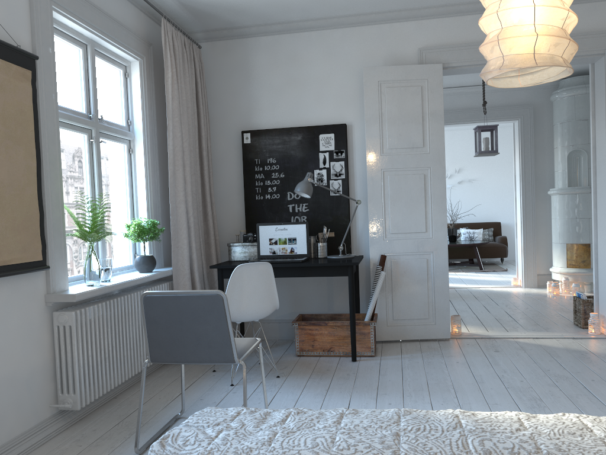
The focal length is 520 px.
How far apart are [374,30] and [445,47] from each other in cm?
62

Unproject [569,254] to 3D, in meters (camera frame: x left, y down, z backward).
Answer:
(-3.40, 0.22, -6.70)

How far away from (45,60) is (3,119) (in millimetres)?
536

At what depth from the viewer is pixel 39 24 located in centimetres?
284

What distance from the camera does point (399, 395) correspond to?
10.5 feet

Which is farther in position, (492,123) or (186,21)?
(492,123)

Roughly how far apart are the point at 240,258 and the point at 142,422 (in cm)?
179

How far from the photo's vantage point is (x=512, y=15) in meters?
1.82

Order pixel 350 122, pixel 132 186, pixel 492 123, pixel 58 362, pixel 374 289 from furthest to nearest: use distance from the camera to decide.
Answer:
pixel 492 123 → pixel 350 122 → pixel 374 289 → pixel 132 186 → pixel 58 362

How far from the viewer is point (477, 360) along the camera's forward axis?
12.7 feet

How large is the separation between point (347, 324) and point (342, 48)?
7.85ft

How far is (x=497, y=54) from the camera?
1886mm

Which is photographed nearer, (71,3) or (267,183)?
(71,3)

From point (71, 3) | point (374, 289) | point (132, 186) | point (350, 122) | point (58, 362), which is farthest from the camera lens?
point (350, 122)

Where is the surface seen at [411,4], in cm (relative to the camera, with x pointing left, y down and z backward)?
(-89, -191, -432)

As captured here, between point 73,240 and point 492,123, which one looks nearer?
point 73,240

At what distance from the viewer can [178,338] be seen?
2486 mm

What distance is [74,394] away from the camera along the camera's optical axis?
9.42ft

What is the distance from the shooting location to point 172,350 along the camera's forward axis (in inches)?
98.8

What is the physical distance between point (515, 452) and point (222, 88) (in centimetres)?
431

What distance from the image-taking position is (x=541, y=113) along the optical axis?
7.18 m

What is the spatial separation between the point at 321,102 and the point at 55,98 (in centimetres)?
235

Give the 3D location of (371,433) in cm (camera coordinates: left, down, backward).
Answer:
(-16, 45, -121)
